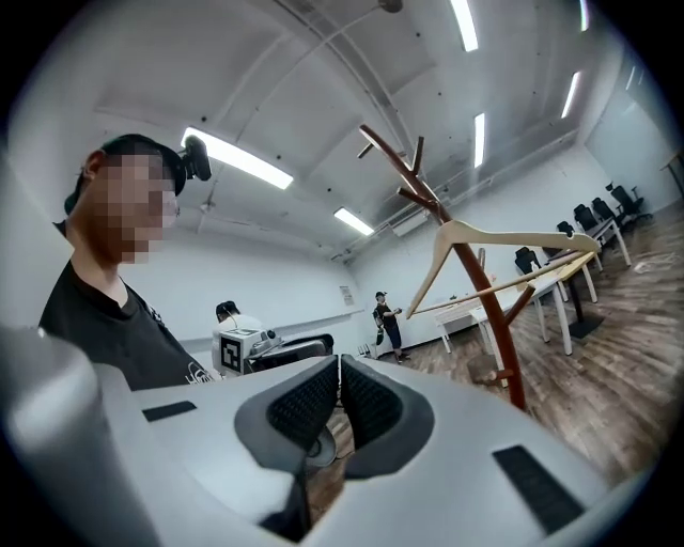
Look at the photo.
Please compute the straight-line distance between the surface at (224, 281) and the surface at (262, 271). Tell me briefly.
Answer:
Roughly 0.67 m in a straight line.
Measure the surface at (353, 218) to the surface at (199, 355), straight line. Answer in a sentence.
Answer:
I get 3.01 m.
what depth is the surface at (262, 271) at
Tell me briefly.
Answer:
Close to 2.63 m.
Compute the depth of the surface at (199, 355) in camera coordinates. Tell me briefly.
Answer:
Maybe 1.46 m.
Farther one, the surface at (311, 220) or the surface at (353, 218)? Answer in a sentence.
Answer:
The surface at (311, 220) lies farther out.
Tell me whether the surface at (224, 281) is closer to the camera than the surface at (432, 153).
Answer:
Yes.
